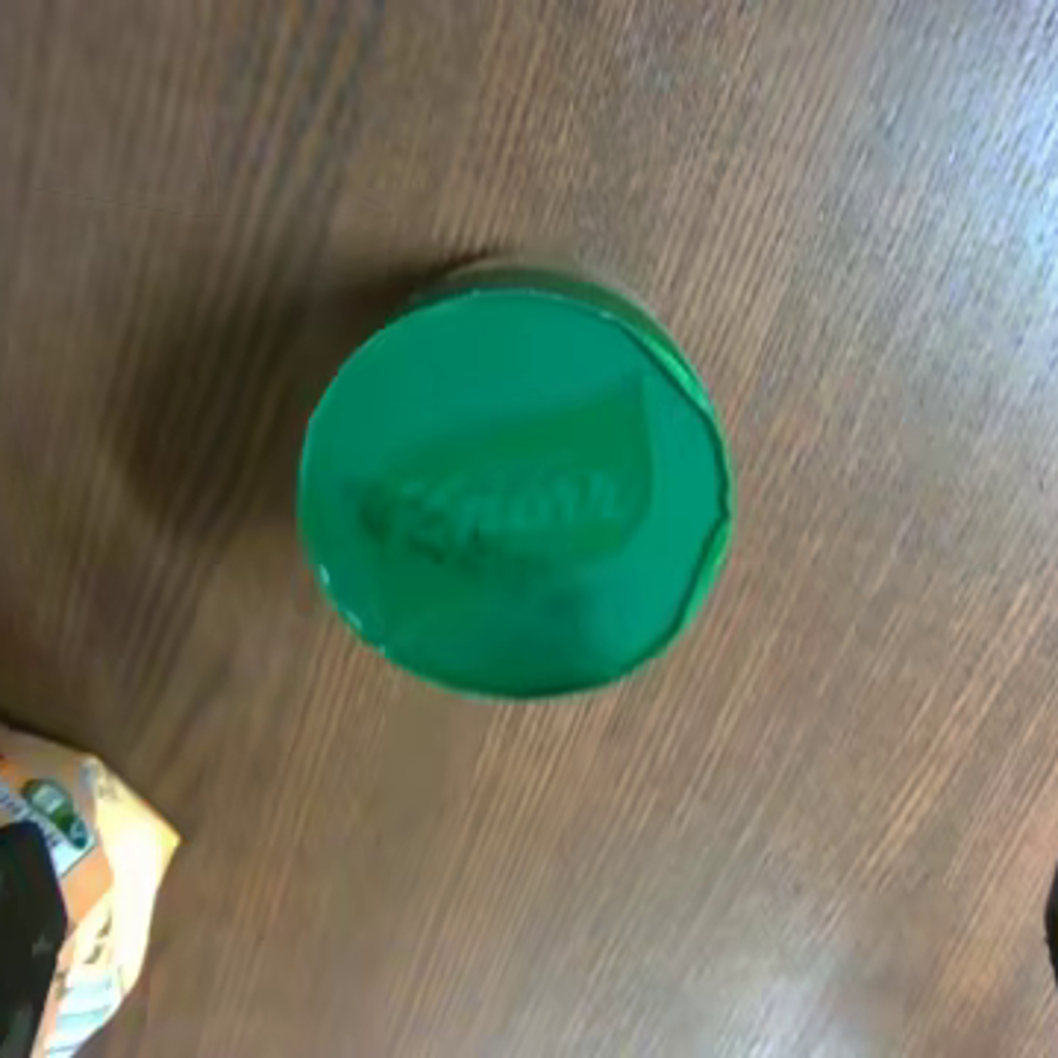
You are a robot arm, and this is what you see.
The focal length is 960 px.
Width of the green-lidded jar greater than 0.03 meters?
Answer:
Yes.
